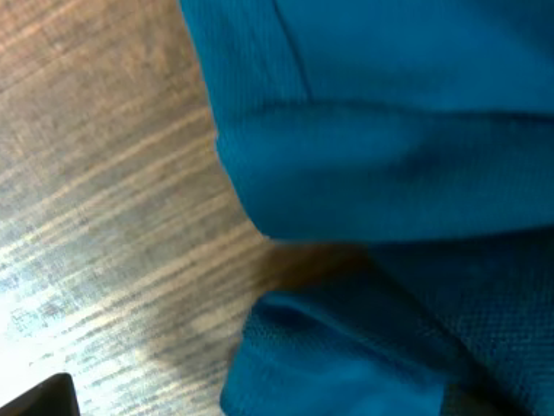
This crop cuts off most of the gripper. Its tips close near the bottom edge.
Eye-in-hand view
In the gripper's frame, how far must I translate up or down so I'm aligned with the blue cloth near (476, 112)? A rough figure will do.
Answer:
5cm up
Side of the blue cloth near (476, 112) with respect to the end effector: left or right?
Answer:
right
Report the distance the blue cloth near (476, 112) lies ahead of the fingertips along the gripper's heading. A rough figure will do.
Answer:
approx. 3cm
